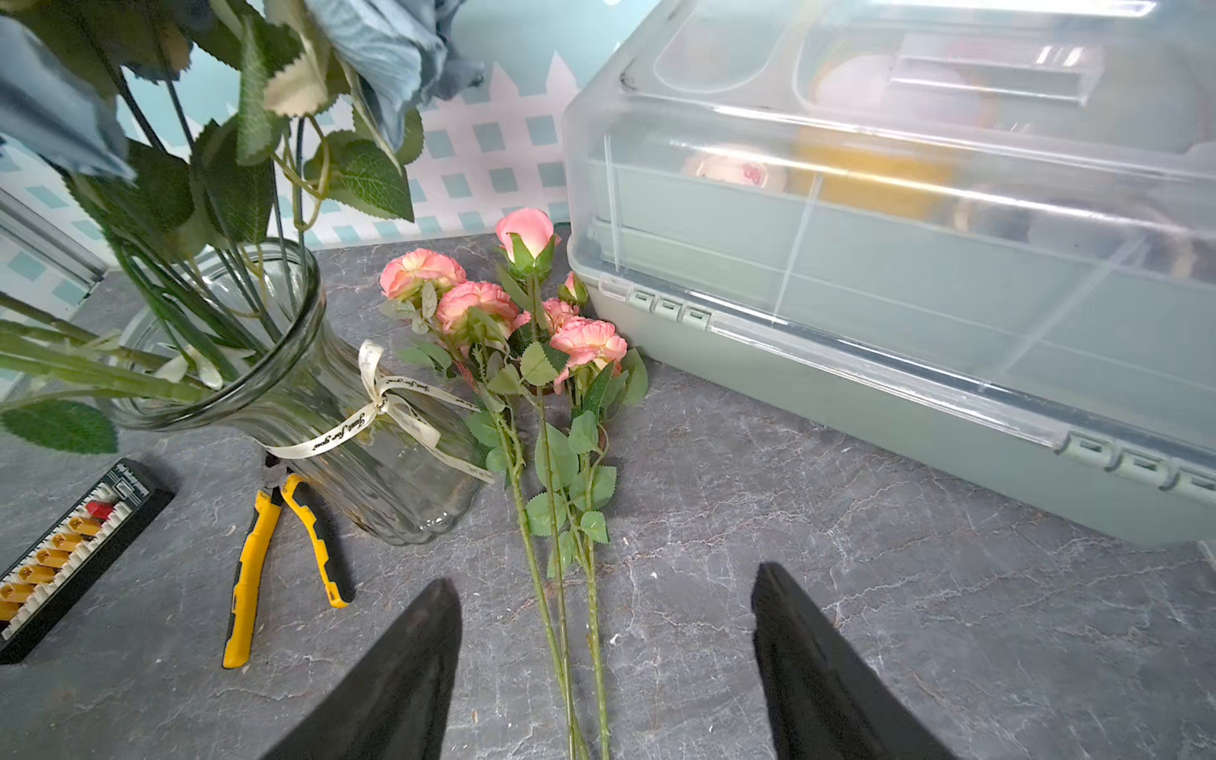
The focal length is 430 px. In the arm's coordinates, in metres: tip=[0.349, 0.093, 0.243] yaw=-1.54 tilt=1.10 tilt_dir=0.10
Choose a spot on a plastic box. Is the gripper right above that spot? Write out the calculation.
Plastic box: at (893, 201)
Where the gripper would land: (648, 670)
Offset right in the picture ~ 0.132 m
Offset up in the picture ~ 0.158 m
Picture right, in the arm's axes = (cos(yaw), sin(yaw)) = (cos(-1.54), sin(-1.54)) = (0.031, -1.000)
Picture up, in the arm's axes = (-sin(yaw), cos(yaw)) = (1.000, 0.031)
Move = offset right * picture right + offset up * picture up = 0.132 * (0.031, -1.000) + 0.158 * (1.000, 0.031) = (0.162, -0.127) m
Target = tip + move = (0.349, 0.093) + (0.162, -0.127) = (0.511, -0.034) m
Distance to move = sqrt(0.162**2 + (-0.127)**2) = 0.206 m
Lined up (within 0.02 m)? 0.206 >= 0.02, so no
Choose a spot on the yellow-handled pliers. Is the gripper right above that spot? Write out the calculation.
Yellow-handled pliers: at (285, 489)
Where the gripper would land: (648, 670)
Offset right in the picture ~ -0.304 m
Offset up in the picture ~ 0.121 m
Picture right, in the arm's axes = (cos(yaw), sin(yaw)) = (cos(-1.54), sin(-1.54)) = (0.031, -1.000)
Picture up, in the arm's axes = (-sin(yaw), cos(yaw)) = (1.000, 0.031)
Move = offset right * picture right + offset up * picture up = -0.304 * (0.031, -1.000) + 0.121 * (1.000, 0.031) = (0.112, 0.308) m
Target = tip + move = (0.349, 0.093) + (0.112, 0.308) = (0.461, 0.401) m
Distance to move = sqrt(0.112**2 + 0.308**2) = 0.328 m
Lined up (within 0.02 m)? 0.328 >= 0.02, so no
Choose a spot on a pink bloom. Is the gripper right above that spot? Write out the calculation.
Pink bloom: at (424, 265)
Where the gripper would land: (648, 670)
Offset right in the picture ~ -0.187 m
Offset up in the picture ~ 0.293 m
Picture right, in the arm's axes = (cos(yaw), sin(yaw)) = (cos(-1.54), sin(-1.54)) = (0.031, -1.000)
Picture up, in the arm's axes = (-sin(yaw), cos(yaw)) = (1.000, 0.031)
Move = offset right * picture right + offset up * picture up = -0.187 * (0.031, -1.000) + 0.293 * (1.000, 0.031) = (0.287, 0.196) m
Target = tip + move = (0.349, 0.093) + (0.287, 0.196) = (0.636, 0.289) m
Distance to move = sqrt(0.287**2 + 0.196**2) = 0.348 m
Lined up (within 0.02 m)? 0.348 >= 0.02, so no
